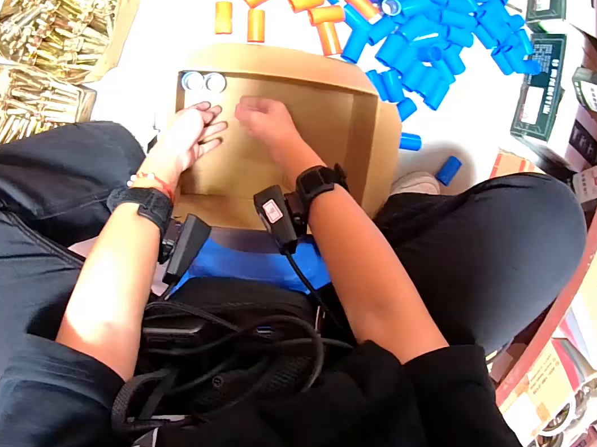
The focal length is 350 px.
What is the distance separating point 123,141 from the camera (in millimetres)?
392

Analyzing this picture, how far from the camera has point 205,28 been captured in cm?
43.6

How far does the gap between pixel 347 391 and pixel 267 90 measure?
1.632 feet

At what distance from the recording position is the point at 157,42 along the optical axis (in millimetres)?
433

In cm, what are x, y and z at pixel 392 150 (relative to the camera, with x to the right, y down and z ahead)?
(15.0, -11.3, 52.6)

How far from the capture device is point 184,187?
55.3 cm

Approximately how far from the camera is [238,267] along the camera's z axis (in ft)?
1.444

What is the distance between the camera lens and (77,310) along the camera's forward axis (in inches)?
7.64

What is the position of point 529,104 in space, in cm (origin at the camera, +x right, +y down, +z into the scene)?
(47.6, -23.4, 55.5)

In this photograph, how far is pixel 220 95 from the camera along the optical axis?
49.2cm

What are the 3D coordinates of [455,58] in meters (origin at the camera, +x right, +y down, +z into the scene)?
(0.272, -0.270, 0.492)

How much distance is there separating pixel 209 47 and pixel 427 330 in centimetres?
45.0

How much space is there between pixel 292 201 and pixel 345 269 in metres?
0.099

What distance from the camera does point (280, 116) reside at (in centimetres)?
40.1

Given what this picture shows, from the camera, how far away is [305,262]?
0.381 meters
